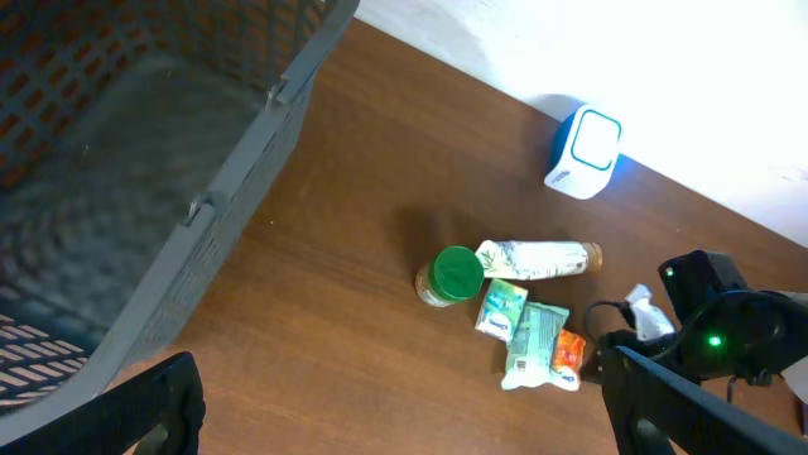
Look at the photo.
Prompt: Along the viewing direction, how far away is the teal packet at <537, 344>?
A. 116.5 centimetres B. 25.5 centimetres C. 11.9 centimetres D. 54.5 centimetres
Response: D

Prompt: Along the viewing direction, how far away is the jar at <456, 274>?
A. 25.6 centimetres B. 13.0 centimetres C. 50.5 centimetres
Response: C

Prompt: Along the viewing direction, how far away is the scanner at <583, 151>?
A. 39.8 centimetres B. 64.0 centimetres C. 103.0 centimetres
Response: B

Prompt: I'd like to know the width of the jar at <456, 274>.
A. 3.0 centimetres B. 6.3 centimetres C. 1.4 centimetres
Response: B

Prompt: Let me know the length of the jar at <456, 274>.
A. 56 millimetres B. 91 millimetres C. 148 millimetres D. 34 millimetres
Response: B

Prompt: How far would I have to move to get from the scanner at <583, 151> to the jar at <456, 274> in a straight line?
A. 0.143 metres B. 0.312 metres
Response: B

